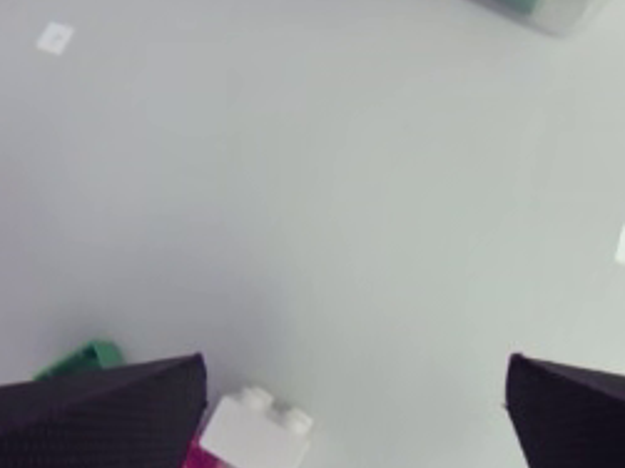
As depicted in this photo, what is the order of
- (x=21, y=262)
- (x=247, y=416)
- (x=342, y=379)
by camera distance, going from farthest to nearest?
1. (x=21, y=262)
2. (x=342, y=379)
3. (x=247, y=416)

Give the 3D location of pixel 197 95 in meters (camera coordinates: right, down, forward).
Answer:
(-0.049, -0.058, 0.233)

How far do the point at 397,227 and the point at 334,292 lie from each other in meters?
0.034

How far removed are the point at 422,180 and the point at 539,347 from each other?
0.258 feet

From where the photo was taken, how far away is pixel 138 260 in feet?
0.722

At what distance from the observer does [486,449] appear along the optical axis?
0.192 meters

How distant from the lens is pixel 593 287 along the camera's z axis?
20.1cm

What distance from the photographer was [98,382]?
0.081 metres

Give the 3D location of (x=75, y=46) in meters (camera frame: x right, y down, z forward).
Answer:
(-0.116, -0.089, 0.246)

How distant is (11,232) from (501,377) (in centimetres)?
21.4

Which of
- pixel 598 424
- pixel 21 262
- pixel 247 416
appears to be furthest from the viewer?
pixel 21 262

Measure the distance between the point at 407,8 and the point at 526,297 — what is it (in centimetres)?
13.4

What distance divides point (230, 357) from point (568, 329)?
5.08 inches

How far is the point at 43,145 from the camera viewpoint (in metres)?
0.236

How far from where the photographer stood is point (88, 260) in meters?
0.222

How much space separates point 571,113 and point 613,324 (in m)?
0.090

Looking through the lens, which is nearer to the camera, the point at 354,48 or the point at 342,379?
the point at 342,379

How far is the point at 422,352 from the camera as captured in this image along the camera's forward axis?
0.203 meters

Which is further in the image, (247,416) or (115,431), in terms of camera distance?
(247,416)

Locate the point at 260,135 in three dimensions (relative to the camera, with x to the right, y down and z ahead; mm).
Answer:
(-21, -40, 227)

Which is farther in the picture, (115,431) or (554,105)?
(554,105)

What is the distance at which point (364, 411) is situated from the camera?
0.655 feet

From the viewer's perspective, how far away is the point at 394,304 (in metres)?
0.207
